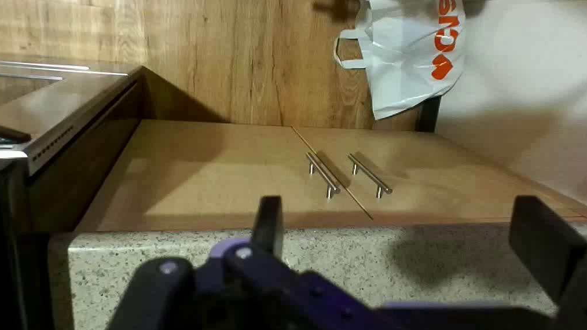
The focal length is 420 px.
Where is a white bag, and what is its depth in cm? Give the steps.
Location: (408, 35)
Edges: (341, 65), (464, 15)
Span in the image = √((464 - 341)² + (65 - 15)²) = 133 px
Actual span ≈ 37.1 cm
Depth = focal length × actual span / span in the image = 420 × 37.1 / 133 = 117.2 cm
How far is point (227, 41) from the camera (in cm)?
120.5
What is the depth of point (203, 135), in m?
1.037
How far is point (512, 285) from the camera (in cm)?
61.1
